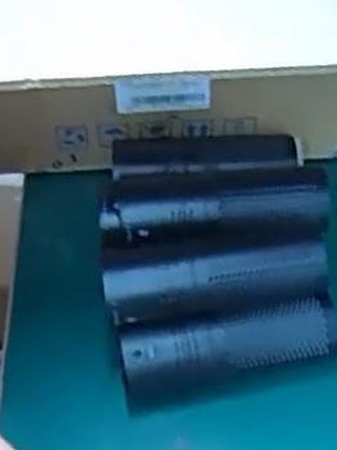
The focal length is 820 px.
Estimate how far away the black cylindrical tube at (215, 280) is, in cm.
60.6
